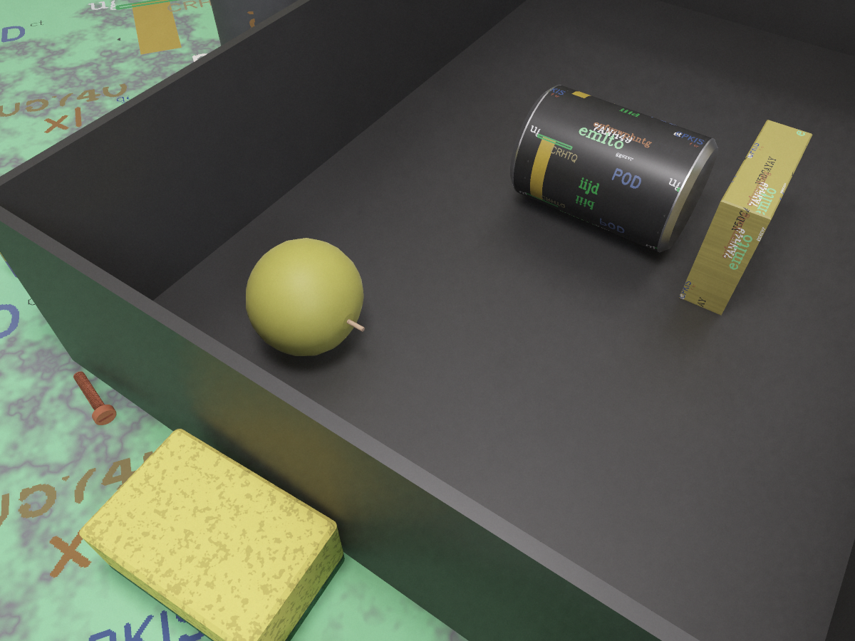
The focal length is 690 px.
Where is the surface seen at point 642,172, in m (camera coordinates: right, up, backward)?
(0.125, 0.086, -0.398)

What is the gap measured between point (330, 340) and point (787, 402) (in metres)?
0.25

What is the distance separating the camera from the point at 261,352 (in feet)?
1.29

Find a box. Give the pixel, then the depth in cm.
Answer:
(744, 215), 35.8 cm

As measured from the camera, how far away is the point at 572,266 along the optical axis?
437mm

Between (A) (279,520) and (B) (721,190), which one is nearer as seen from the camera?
(A) (279,520)

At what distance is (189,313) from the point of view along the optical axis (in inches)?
16.19

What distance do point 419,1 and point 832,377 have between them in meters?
0.38

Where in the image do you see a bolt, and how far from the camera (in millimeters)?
(95, 400), 366 millimeters

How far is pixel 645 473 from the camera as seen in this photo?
34.5cm

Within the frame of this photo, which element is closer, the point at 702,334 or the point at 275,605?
the point at 275,605

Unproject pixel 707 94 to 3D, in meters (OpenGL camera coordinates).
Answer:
(0.229, 0.185, -0.561)

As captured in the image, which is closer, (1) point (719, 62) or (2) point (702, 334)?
(2) point (702, 334)

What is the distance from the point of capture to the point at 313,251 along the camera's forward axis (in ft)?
1.17

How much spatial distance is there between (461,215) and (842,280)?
0.24m

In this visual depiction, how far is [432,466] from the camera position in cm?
34.7

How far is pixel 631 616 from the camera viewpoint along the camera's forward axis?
0.19 meters

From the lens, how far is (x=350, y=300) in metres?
0.36

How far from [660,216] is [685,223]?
58 millimetres
